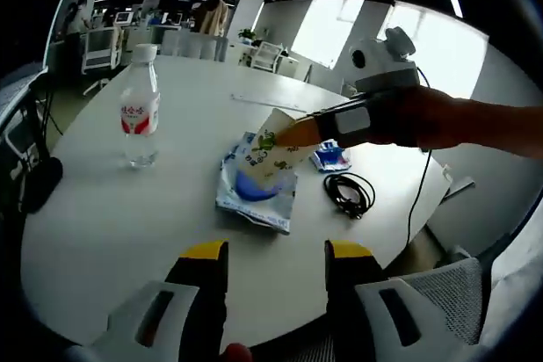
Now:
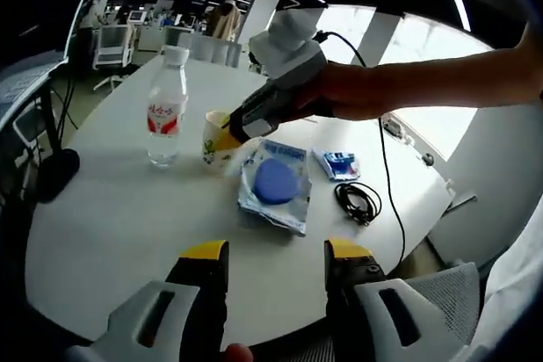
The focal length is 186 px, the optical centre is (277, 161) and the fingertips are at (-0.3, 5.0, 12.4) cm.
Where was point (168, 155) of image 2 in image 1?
[146, 155]
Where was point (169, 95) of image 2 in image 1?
[140, 93]
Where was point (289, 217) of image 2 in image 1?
[272, 214]
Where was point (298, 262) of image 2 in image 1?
[283, 262]
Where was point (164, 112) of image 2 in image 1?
[135, 111]
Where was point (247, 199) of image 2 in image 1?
[226, 196]
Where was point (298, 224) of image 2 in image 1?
[281, 221]
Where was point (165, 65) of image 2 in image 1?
[134, 63]
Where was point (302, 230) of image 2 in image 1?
[286, 228]
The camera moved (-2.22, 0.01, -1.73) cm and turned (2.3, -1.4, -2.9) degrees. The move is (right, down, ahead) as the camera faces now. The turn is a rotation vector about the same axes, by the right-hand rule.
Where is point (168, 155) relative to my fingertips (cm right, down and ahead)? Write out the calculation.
Same point in image 1: (146, 155)
Lens distortion: too large to triangulate
Depth ~ 24.1 cm
Right of the camera ~ -16.1 cm
Down from the camera ~ -0.9 cm
From the fingertips = (right, down, depth) - fingertips = (-16.1, -0.9, 24.1) - (-0.3, 5.0, 12.4) = (-15.8, -5.9, 11.7) cm
Would the fingertips close on that exact spot? no
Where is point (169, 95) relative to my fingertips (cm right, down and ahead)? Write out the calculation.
Same point in image 1: (140, 93)
Lens distortion: too large to triangulate
Depth ~ 18.7 cm
Right of the camera ~ -13.0 cm
Down from the camera ~ -7.9 cm
From the fingertips = (right, down, depth) - fingertips = (-13.0, -7.9, 18.7) - (-0.3, 5.0, 12.4) = (-12.7, -12.9, 6.3) cm
Would the fingertips close on that exact spot? no
